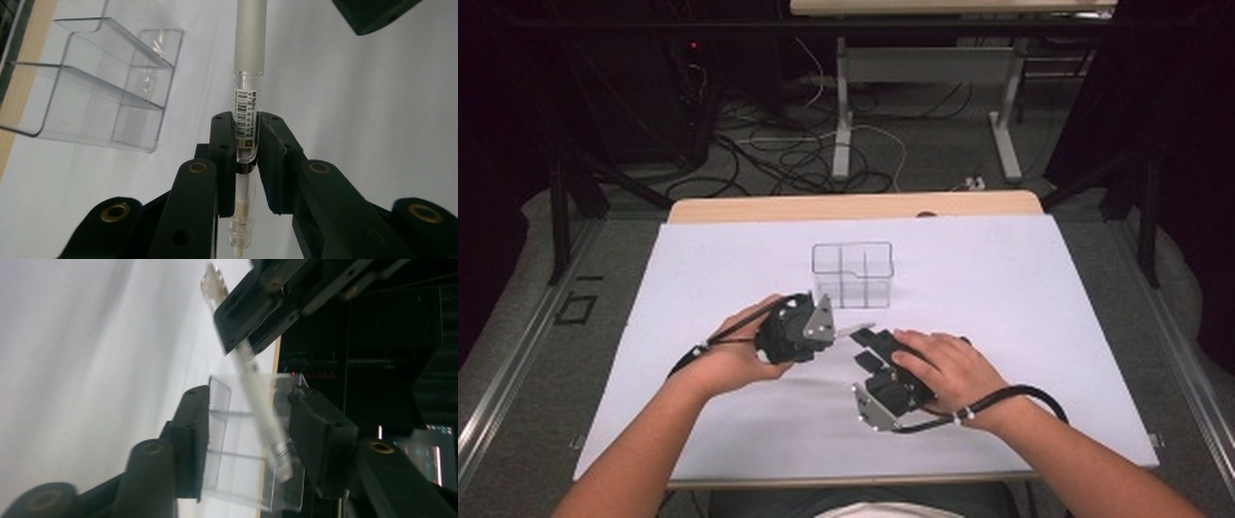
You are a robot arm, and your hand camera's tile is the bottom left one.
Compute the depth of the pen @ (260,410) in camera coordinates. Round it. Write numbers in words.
thirteen centimetres
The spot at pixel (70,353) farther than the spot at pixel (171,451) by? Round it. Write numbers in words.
eight centimetres
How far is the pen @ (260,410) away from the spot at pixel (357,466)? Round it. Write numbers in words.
six centimetres
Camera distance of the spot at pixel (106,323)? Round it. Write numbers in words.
seventeen centimetres
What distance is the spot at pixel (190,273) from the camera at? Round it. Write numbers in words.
twenty-five centimetres
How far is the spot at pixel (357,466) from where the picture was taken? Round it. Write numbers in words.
seven centimetres
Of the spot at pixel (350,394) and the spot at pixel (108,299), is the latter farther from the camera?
no
